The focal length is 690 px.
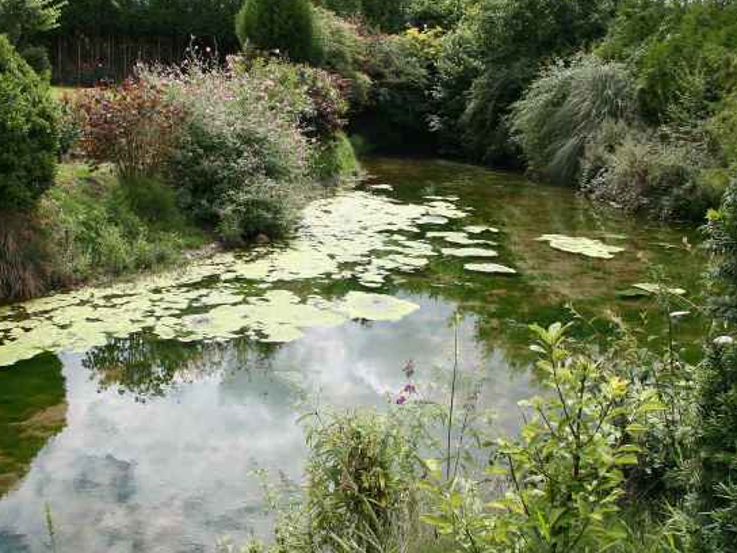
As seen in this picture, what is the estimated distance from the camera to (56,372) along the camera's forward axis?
4955mm

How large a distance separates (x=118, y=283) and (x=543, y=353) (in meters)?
5.60

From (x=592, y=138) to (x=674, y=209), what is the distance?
304 cm

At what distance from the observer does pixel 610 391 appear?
2141 mm

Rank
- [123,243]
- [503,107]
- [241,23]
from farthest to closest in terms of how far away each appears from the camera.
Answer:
1. [503,107]
2. [241,23]
3. [123,243]

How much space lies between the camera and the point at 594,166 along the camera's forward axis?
1398 cm

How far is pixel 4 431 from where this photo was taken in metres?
4.10

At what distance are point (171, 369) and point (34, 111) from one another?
2.94 m

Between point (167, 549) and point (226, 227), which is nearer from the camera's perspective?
point (167, 549)

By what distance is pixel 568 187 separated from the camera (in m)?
15.1

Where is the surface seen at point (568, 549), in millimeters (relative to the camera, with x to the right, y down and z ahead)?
(577, 791, 2047)

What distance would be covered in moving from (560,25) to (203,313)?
15143mm

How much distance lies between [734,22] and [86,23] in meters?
15.2

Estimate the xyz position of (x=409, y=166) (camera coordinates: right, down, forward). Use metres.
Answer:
(1.10, -2.98, 18.79)

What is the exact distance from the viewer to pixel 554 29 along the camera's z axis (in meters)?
18.0

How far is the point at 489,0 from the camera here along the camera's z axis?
1904cm

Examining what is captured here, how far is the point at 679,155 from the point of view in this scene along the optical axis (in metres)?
11.5

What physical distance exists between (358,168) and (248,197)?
7.84 m

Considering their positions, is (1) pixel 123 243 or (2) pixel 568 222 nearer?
(1) pixel 123 243

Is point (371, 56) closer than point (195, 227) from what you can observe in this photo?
No

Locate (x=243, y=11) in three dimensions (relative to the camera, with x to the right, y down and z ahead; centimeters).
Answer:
(-286, -604, 1565)

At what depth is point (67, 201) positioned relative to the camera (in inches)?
290

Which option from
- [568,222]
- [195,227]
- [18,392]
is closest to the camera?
[18,392]
